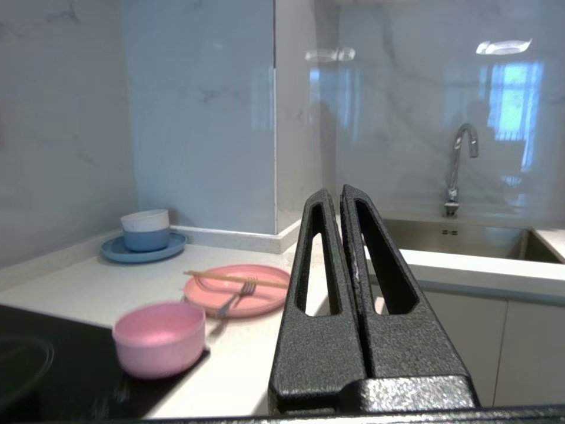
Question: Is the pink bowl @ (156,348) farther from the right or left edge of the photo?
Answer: right

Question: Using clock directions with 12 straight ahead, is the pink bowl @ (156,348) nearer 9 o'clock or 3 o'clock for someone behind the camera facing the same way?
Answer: 9 o'clock

